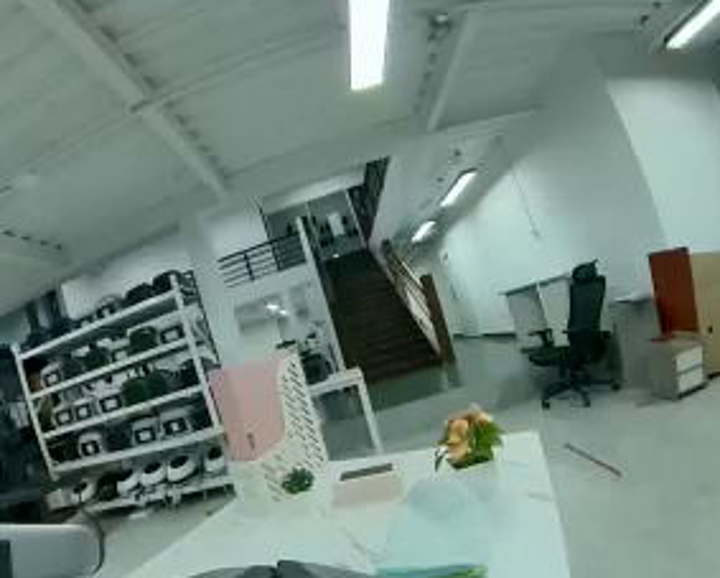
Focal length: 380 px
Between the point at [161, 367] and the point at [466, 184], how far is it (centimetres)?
distance from the point at [466, 184] to the point at [161, 367] is roughly 431.4 cm
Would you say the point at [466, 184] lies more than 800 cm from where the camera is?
no
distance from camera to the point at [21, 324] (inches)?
The point at [21, 324] has a depth from the camera of 137.8 in.
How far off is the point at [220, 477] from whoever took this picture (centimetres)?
The point at [220, 477] sits 269.7 cm from the camera.
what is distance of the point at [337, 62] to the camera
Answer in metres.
In camera coordinates, the point at [337, 62] has a depth of 2.561 m.
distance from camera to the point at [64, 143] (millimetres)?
Looking through the camera, the point at [64, 143] is about 2031 mm away.
